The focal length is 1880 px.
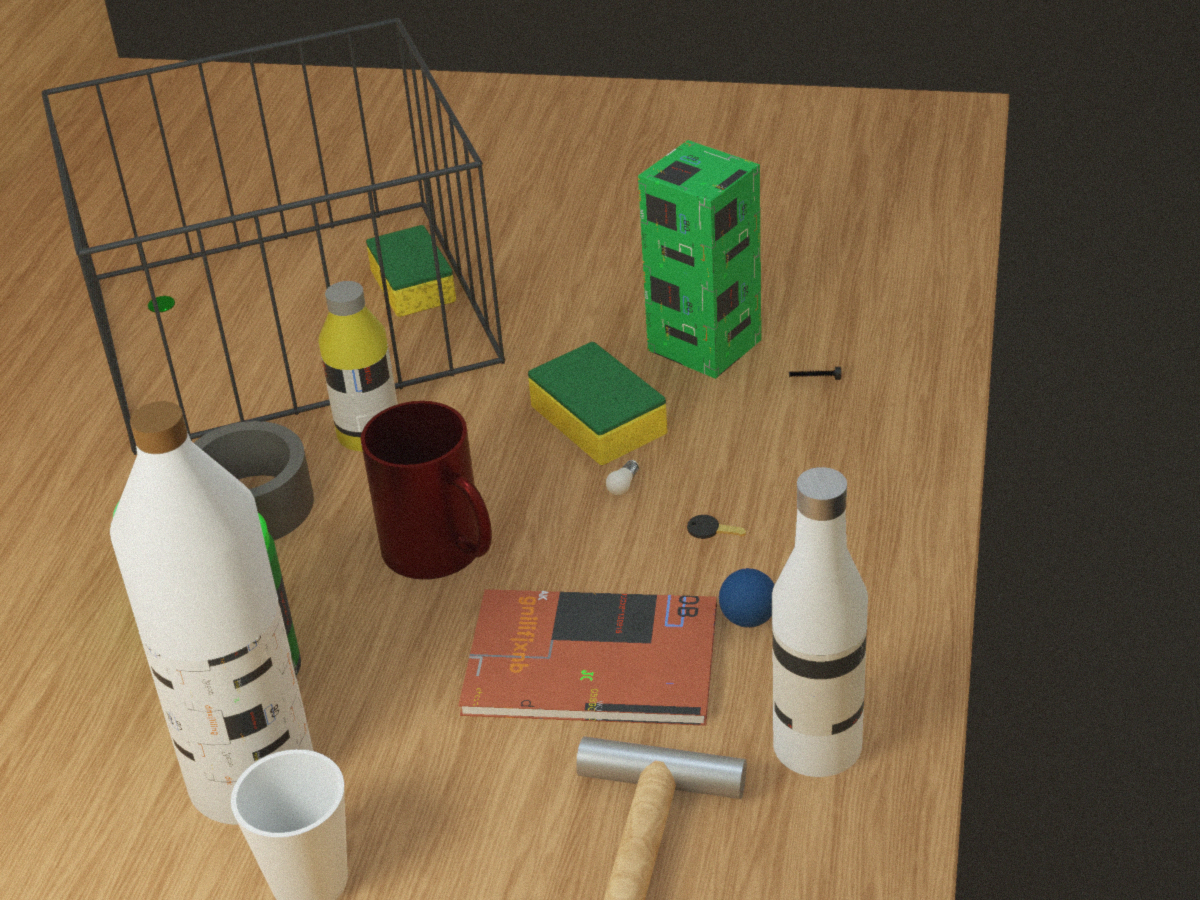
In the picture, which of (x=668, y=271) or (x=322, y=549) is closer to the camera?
(x=322, y=549)

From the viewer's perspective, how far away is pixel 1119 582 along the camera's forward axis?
8.129ft

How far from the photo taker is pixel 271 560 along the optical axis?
50.27 inches

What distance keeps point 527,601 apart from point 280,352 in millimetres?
416

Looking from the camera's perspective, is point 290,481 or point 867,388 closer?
point 290,481

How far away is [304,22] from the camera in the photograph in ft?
12.855

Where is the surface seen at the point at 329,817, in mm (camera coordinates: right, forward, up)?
(-164, 1139, -223)

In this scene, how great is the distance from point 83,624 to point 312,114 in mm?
568

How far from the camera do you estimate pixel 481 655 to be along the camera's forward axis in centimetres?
134.2

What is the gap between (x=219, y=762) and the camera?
1.210 meters

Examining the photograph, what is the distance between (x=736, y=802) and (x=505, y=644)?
21.5 centimetres

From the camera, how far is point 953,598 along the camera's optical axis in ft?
4.505

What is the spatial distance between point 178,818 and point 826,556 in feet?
1.547

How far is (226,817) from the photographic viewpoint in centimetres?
124.6

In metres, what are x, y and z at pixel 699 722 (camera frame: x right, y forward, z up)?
(0.069, 1.292, -0.188)

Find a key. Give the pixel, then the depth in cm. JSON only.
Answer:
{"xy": [710, 527], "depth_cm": 144.5}

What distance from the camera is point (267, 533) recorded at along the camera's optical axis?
4.189 ft

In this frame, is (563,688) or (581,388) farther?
(581,388)
